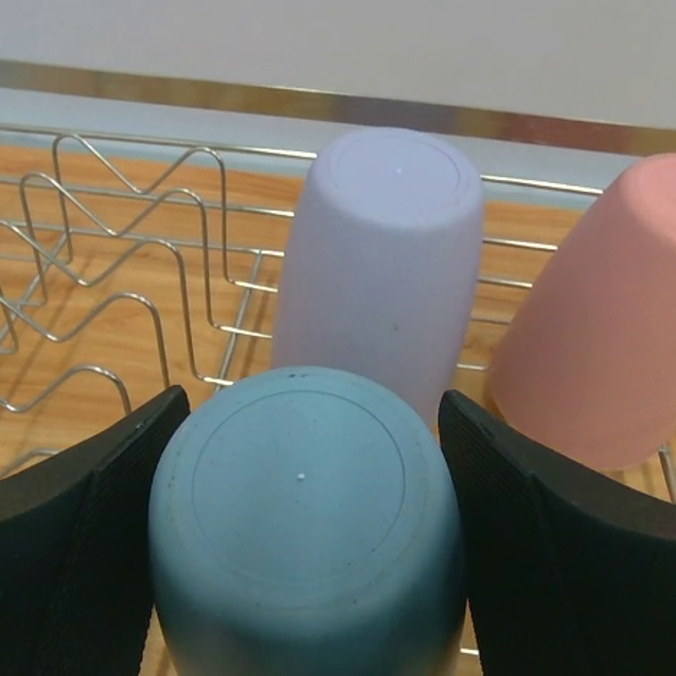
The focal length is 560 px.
Input: Estimate from the photo: is the dish rack located at column 13, row 265 more than 4 in from the gripper's fingertips in a straight line?
Output: Yes
Input: Quick one: left or right to line the gripper up with the pink cup located at column 647, row 301?
Output: right
Input: which direction in depth does the blue cup located at column 304, row 523 travel to get to the pink cup located at column 647, row 301: farther from the camera or closer to it?
Output: farther
Input: Judging by the image, which way, down or up, should the dish rack located at column 13, row 265 go to reach the blue cup located at column 304, row 523?
Output: down
Input: As the image shows it, is the pink cup located at column 647, row 301 left or right of the blue cup located at column 304, row 523?
Output: right
Input: In the image, going from the pink cup located at column 647, row 301 to the blue cup located at column 304, row 523, is the direction up or down?
Output: down
